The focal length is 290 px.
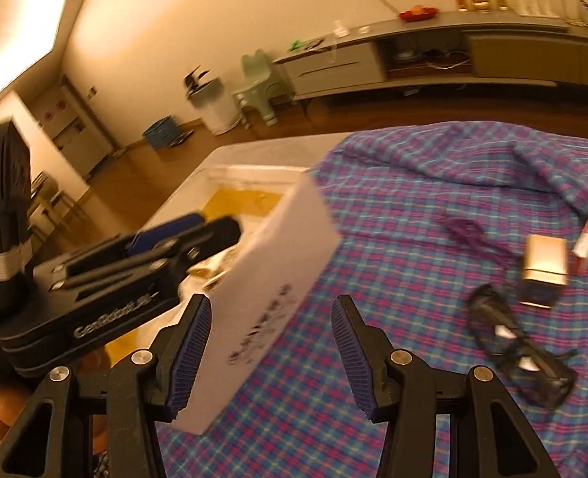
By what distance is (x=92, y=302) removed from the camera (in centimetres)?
8.3

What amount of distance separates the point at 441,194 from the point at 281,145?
411 mm

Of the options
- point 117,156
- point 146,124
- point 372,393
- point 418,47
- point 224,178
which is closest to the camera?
point 372,393

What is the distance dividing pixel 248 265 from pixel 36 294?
0.185 m

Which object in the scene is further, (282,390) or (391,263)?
(391,263)

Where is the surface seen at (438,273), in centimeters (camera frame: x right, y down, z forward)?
(15.6, 3.8, 28.7)

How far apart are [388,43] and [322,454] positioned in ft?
5.644

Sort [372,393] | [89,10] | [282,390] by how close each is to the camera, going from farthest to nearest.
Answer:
[89,10], [282,390], [372,393]

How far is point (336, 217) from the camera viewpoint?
0.409 metres

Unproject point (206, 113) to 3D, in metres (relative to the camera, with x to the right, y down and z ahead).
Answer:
(-0.725, -1.059, 2.217)

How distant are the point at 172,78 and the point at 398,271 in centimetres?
307.8

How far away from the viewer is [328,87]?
5.001 feet

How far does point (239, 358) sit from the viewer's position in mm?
280

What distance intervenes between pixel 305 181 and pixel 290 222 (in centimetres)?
4.7

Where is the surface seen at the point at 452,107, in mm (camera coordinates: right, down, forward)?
(819, -650, 1218)

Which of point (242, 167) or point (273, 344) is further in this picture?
point (242, 167)

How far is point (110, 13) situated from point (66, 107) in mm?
2914

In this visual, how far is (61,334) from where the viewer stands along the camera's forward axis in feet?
0.243

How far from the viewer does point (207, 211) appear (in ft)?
1.531

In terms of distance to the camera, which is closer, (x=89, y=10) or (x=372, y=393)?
(x=372, y=393)

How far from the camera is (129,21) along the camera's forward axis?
2.000 metres

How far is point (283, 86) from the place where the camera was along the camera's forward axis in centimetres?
197.7

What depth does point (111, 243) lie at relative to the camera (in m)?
0.160
